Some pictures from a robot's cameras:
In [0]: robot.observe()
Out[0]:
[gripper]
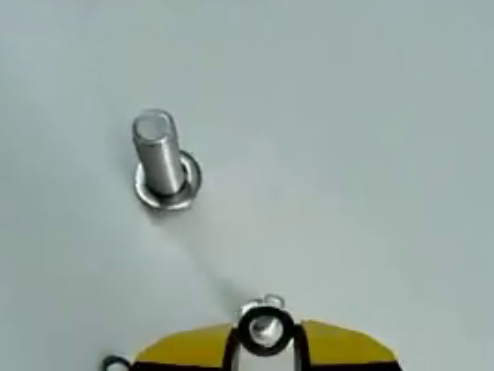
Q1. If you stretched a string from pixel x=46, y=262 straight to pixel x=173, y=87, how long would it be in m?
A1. Roughly 0.137 metres

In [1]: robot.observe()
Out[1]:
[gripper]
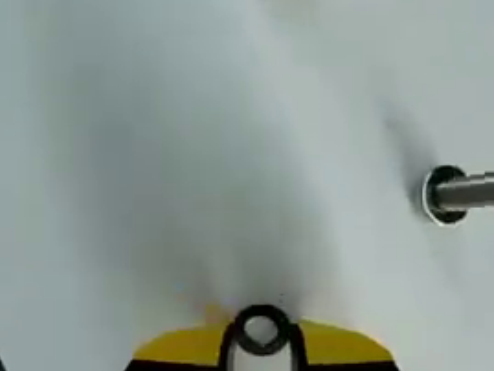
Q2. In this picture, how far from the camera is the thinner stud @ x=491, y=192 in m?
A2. Roughly 0.083 metres

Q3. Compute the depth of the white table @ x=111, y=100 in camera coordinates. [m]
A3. Roughly 0.136 metres

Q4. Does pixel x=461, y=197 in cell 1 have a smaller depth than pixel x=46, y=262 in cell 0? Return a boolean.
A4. True

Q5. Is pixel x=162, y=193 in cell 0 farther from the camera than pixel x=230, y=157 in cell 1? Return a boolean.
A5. True

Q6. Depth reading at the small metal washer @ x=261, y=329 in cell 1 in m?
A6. Roughly 0.127 metres

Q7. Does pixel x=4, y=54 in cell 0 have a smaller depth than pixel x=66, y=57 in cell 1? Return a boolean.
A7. False

